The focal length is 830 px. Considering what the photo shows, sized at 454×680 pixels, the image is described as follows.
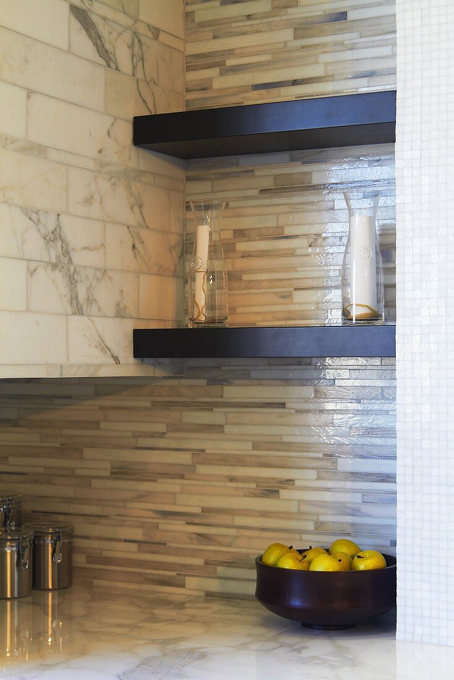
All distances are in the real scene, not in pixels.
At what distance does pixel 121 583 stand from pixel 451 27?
143cm

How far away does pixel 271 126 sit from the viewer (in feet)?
5.43

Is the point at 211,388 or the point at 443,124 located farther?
the point at 211,388

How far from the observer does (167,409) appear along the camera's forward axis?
1.97 meters

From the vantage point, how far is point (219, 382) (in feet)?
6.29

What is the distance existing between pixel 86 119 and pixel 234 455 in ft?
2.65

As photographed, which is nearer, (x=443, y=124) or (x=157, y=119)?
(x=443, y=124)

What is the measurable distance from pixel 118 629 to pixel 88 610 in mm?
173

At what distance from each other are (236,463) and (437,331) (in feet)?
2.11

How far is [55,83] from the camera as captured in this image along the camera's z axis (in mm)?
1553

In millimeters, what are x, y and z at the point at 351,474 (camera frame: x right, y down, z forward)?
(267, 290, 1777)

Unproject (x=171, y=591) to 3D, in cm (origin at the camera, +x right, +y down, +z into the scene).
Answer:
(-13, 59, 195)

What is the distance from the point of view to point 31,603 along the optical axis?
6.16 feet

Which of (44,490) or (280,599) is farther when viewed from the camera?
(44,490)

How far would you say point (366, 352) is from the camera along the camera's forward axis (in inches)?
60.3

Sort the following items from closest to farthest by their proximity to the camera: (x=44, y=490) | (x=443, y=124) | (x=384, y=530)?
(x=443, y=124)
(x=384, y=530)
(x=44, y=490)

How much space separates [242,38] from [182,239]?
48 centimetres

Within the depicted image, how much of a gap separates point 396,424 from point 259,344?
307 millimetres

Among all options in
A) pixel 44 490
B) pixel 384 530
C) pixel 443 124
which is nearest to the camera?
pixel 443 124

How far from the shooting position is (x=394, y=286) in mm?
1762

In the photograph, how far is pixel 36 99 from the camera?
1.51m

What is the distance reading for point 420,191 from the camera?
146 cm

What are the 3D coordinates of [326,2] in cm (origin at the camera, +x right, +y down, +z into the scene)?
(22, -75, 182)
